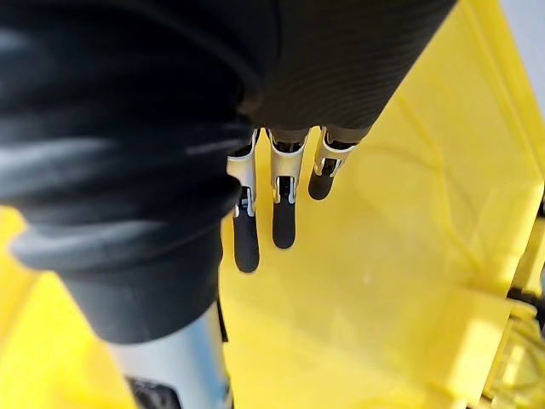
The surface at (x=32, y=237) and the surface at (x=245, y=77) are 5 cm apart.
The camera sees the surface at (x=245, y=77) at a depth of 5 cm.
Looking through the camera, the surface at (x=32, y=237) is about 5 cm away.
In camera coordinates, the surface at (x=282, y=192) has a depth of 14 cm.
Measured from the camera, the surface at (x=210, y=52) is 4 cm away.
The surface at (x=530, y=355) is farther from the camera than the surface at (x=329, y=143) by 8 cm.
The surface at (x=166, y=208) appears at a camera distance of 5 cm.
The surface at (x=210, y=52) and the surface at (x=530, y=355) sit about 30 cm from each other.
